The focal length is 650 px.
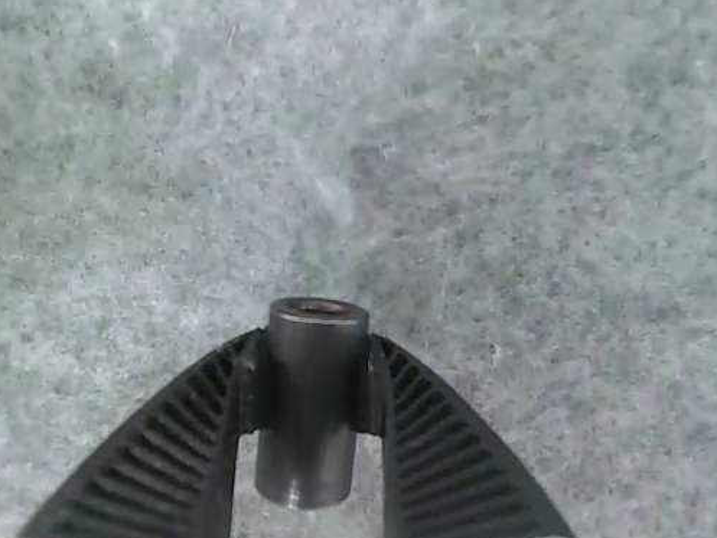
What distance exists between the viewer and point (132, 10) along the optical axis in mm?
145

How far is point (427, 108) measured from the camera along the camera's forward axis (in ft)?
0.482

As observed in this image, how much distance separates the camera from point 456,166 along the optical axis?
148 millimetres

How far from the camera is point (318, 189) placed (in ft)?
0.489

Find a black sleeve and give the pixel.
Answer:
[309, 407]

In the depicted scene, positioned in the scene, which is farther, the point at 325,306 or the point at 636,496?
the point at 636,496

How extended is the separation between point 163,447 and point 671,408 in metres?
0.119

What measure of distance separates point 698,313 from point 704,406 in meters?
0.022

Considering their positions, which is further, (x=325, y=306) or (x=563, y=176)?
(x=563, y=176)

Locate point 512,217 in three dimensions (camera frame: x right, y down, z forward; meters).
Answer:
(0.036, -0.012, 0.150)

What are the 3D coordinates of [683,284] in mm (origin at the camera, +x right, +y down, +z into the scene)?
(75, 4, 152)

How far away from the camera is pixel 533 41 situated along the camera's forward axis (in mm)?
146

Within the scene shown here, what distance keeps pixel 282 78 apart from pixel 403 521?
10.0 centimetres

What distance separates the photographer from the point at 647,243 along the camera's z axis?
0.151m

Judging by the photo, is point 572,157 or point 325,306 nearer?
point 325,306

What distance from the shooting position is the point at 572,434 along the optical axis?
0.156 m

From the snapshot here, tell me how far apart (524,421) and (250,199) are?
83 millimetres

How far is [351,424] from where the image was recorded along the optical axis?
0.124m
